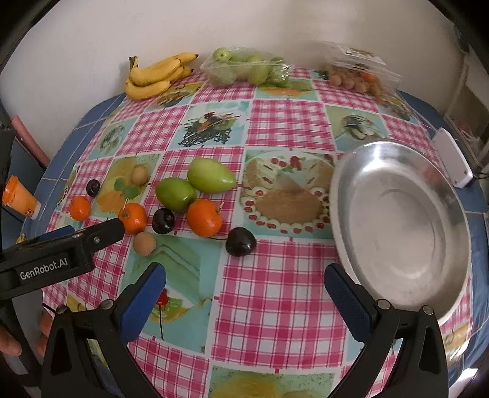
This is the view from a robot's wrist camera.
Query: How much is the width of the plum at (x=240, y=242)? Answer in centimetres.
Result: 2.7
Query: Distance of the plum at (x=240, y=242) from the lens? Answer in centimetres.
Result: 16.5
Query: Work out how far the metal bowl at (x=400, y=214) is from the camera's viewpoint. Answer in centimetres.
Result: 16.9
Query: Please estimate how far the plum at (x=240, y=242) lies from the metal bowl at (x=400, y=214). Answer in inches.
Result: 7.7
